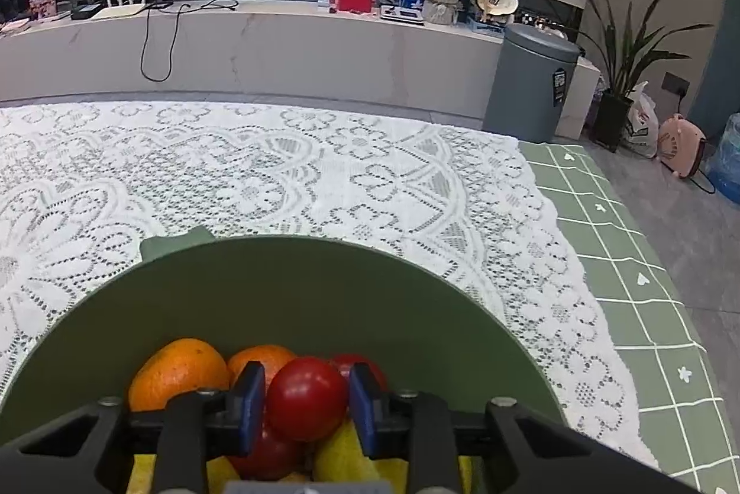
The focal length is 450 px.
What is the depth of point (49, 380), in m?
0.145
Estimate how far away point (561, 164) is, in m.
0.432
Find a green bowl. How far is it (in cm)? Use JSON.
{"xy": [306, 294], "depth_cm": 19.9}
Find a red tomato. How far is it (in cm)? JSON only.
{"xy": [306, 399], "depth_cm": 13.5}
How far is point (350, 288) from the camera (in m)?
0.194
